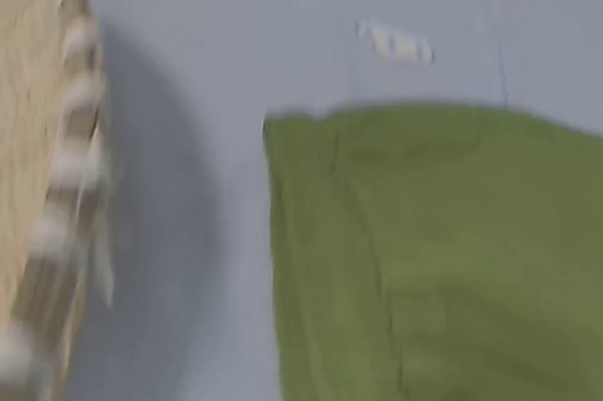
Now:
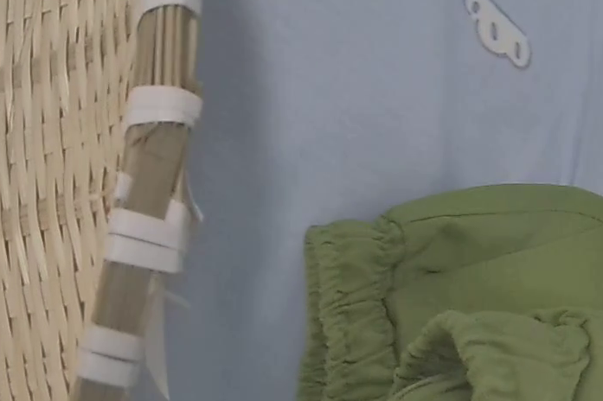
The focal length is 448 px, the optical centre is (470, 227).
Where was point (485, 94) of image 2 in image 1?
[395, 90]
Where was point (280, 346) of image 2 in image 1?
[251, 322]
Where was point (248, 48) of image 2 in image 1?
[180, 111]
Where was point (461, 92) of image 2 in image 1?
[371, 94]
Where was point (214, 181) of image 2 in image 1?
[172, 206]
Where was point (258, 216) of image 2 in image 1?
[212, 224]
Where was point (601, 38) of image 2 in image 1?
[502, 21]
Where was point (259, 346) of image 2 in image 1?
[231, 324]
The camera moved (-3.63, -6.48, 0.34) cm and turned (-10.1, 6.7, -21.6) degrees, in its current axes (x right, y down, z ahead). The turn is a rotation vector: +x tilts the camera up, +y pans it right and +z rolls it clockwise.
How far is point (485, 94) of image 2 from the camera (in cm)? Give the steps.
Match in image 1: (395, 90)
Lens distortion: small
Without the rotation = (395, 90) rotated by (10.1, -6.7, 21.6) degrees = (411, -35)
Shift in y = -35 - 94 = -129 px
Pixels from centre = -35 - 227 = -262 px
Depth = (focal length × move down - pixels from centre × move ahead) / shift = (448 × (-6.48) - (-262) × 0.34) / (-129) = (-2903.04 - (-89.08)) / (-129) = -2813.96 / (-129) = 21.8 cm
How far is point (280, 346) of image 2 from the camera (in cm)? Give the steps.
Match in image 1: (251, 322)
Lens distortion: too large to triangulate
Depth by eye ≈ 13.7 cm
